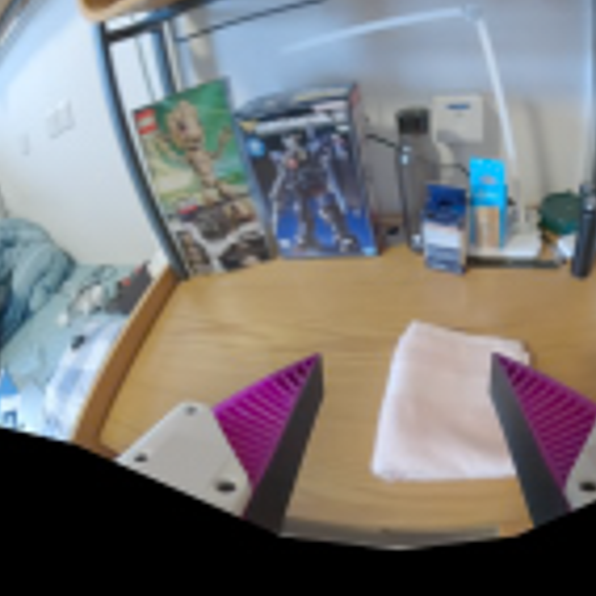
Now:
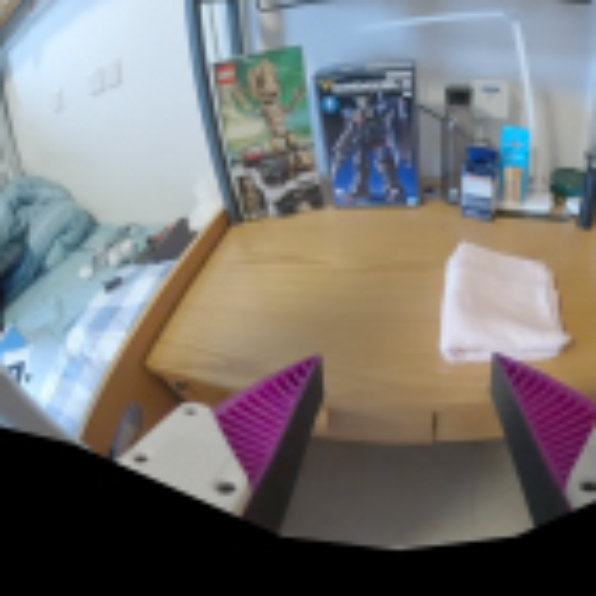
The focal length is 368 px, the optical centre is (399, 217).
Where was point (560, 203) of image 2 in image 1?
[550, 243]
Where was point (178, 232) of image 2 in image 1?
[140, 280]
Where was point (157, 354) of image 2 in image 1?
[107, 431]
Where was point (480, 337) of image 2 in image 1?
[419, 464]
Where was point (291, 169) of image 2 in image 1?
[230, 221]
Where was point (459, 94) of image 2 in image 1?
[412, 120]
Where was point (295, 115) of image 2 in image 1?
[225, 160]
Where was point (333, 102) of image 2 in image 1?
[259, 145]
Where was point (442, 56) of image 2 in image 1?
[396, 69]
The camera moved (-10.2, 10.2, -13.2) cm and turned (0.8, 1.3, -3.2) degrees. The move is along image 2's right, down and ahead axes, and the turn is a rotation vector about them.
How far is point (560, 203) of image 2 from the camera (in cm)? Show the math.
In image 1: (550, 243)
Lens distortion: too large to triangulate
Depth by eye ≈ 77.7 cm
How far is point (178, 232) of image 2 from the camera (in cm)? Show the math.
In image 1: (140, 280)
Lens distortion: too large to triangulate
Depth by eye ≈ 98.8 cm
